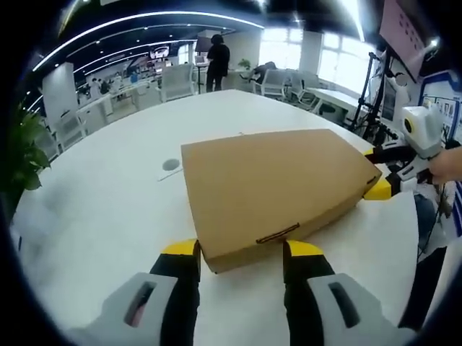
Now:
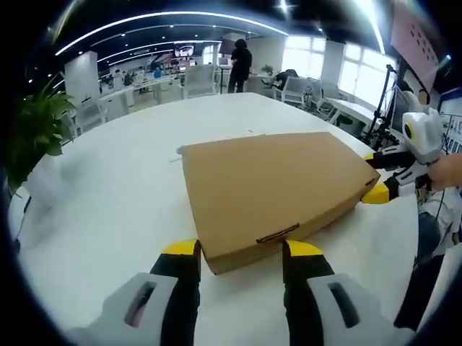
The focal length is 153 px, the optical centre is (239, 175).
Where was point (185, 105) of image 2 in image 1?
[166, 109]
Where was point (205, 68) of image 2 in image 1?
[182, 67]
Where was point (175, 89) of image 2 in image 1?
[152, 93]
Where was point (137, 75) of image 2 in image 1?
[114, 81]
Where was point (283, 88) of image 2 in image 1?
[262, 81]
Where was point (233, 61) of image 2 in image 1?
[210, 58]
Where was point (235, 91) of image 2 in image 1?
[213, 88]
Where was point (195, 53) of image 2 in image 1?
[171, 54]
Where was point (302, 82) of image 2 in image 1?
[281, 74]
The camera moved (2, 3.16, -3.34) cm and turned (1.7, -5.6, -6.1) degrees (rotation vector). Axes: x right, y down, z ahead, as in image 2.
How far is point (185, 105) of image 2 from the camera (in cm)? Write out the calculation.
In image 1: (166, 109)
Lens distortion: too large to triangulate
Depth by eye: about 68.1 cm
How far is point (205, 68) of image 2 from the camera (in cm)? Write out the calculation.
In image 1: (182, 67)
Lens distortion: too large to triangulate
Depth by eye: about 171.3 cm
